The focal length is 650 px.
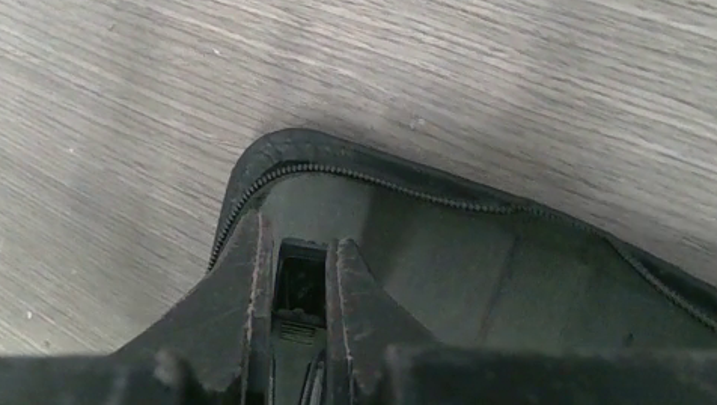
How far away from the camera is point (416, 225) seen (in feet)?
0.628

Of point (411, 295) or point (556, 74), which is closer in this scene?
point (556, 74)

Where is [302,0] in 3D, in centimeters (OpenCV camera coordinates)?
(-1.8, -6.2, 19.8)

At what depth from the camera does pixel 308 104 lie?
0.668ft

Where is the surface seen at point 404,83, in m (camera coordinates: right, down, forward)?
(0.013, -0.035, 0.191)

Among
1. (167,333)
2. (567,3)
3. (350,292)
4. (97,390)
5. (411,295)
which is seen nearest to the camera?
(97,390)

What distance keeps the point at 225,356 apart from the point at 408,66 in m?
0.129

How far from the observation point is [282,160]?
8.00 inches

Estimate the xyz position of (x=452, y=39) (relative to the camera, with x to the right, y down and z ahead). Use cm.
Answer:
(2.6, -4.6, 18.3)

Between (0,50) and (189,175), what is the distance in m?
0.103

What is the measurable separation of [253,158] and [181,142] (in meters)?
0.032

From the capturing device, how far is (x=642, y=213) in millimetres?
172

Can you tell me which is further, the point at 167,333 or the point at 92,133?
the point at 92,133

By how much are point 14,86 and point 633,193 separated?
0.751 feet

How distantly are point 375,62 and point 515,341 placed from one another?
90mm

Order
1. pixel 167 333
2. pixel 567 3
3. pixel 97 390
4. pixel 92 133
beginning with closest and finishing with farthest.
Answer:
pixel 97 390, pixel 167 333, pixel 567 3, pixel 92 133

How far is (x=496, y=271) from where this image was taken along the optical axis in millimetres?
186

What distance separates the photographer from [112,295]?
0.251 metres

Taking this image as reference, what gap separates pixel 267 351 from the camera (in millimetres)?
82

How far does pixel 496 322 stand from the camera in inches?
7.47

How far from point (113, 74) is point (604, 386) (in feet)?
0.753

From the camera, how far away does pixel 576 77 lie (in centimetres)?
17.2

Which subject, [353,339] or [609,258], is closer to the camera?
[353,339]
